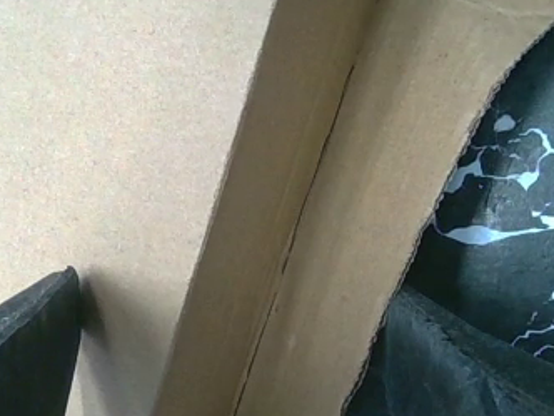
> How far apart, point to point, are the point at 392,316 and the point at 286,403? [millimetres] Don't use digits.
forty-five millimetres
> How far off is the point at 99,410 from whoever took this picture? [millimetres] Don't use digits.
one hundred forty-three millimetres
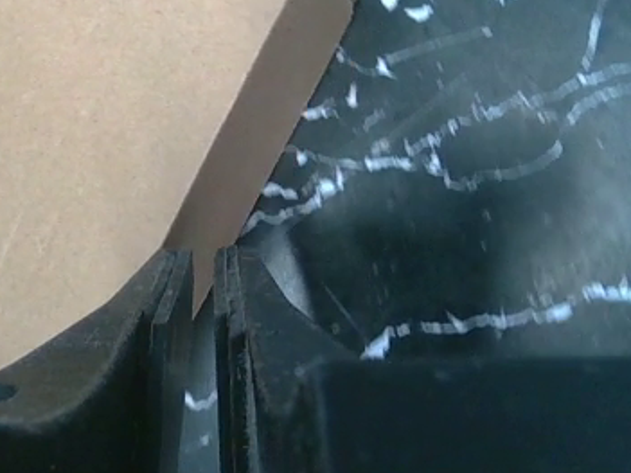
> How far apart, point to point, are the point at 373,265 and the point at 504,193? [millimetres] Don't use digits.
thirty-seven millimetres
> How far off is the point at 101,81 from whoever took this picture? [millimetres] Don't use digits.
one hundred forty millimetres
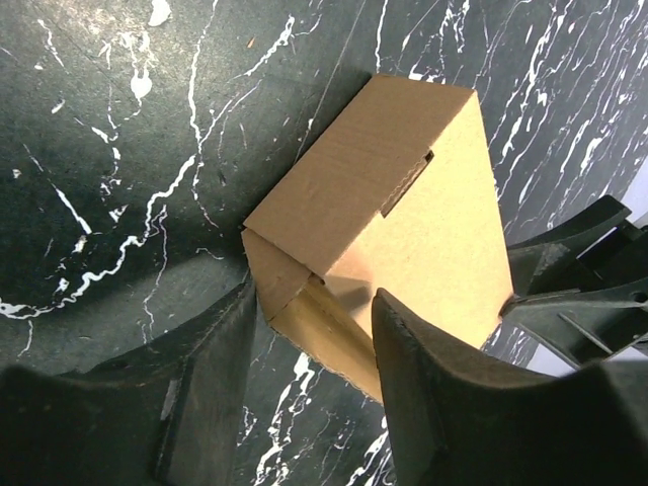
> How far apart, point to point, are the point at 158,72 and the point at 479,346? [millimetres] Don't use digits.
two hundred thirty-eight millimetres
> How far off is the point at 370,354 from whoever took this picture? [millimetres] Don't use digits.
one hundred seventy-three millimetres
